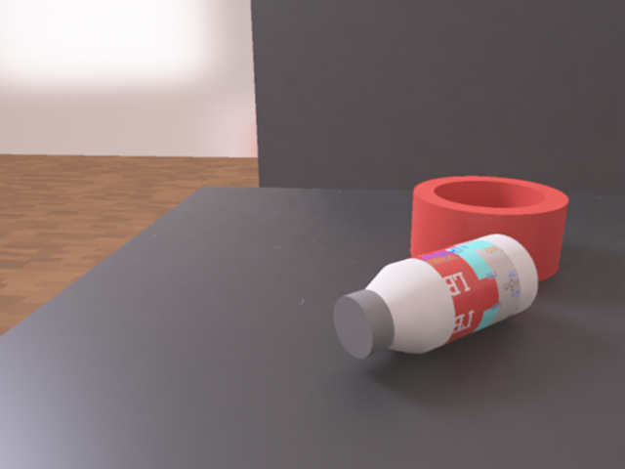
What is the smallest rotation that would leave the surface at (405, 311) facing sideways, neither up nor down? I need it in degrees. 28°.
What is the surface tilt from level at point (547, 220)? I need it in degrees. 90°.
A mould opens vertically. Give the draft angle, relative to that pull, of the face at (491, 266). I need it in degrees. 49°.
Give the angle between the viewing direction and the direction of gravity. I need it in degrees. 71°.
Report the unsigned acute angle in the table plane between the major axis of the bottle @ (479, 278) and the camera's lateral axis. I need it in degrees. 33°.
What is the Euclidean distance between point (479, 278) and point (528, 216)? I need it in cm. 9.1 centimeters.
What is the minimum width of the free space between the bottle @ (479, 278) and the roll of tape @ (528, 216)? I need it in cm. 2.2 centimeters.
